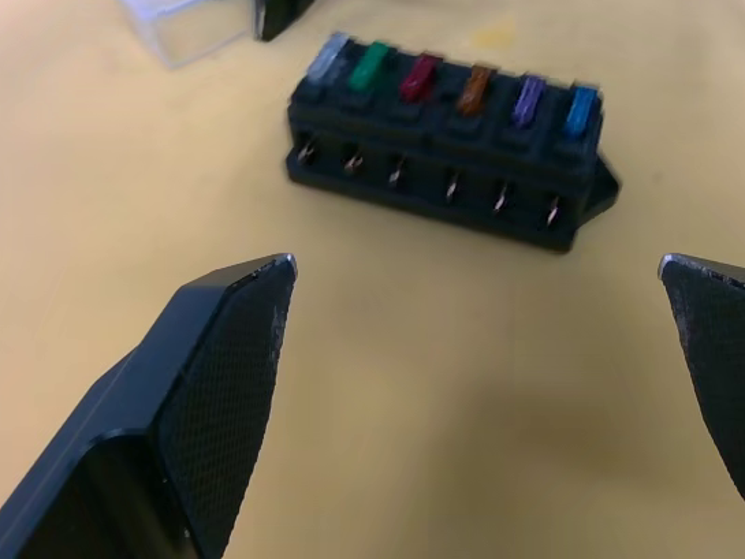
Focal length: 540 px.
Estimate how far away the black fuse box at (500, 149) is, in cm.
17.1
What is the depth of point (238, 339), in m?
0.07
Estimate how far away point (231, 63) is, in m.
0.21
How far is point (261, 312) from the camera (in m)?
0.08
